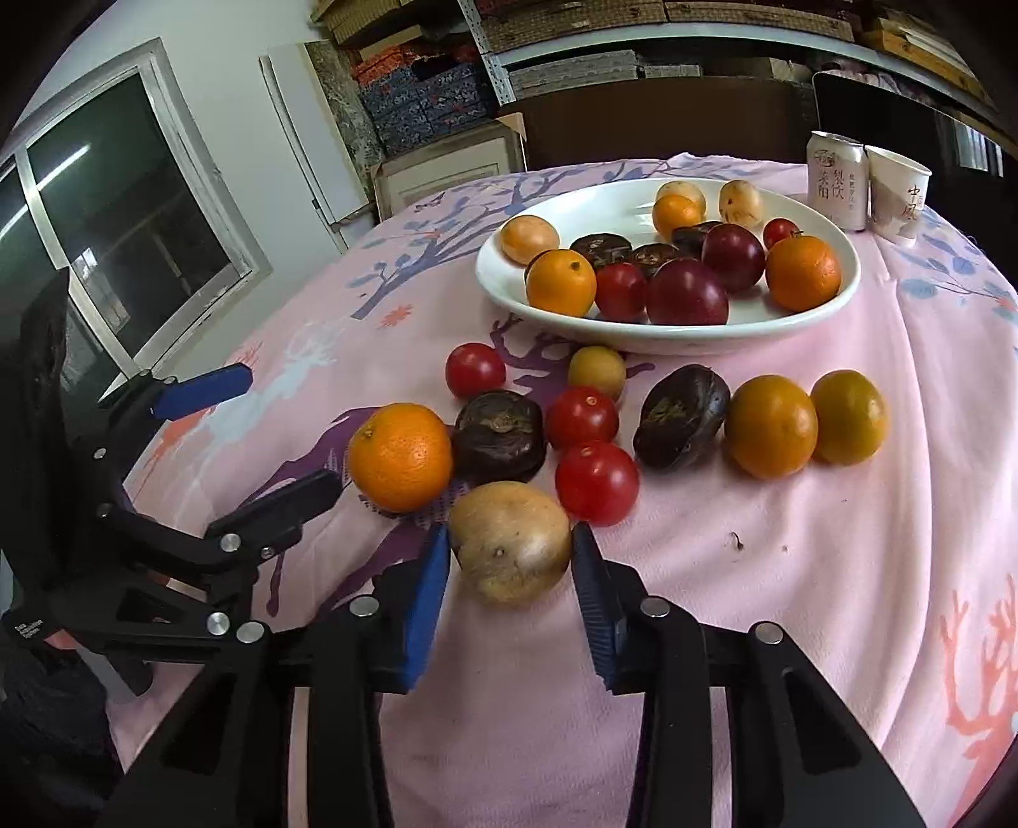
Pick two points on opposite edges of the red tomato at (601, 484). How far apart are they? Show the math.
Actual size ~ 2.9 cm
Edge pixels: (557, 466), (636, 498)
Size in the image = sqrt((636 - 557)**2 + (498 - 466)**2) = 85 px
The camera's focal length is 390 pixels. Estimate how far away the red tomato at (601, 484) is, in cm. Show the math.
Depth = focal length * actual size / size in the image = 390 * 2.9 / 85 = 13.3 cm
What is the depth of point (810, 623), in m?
0.087
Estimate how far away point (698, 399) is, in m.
0.119
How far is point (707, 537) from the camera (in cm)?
12.2
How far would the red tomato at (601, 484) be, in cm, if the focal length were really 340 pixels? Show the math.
Depth = focal length * actual size / size in the image = 340 * 2.9 / 85 = 11.6 cm
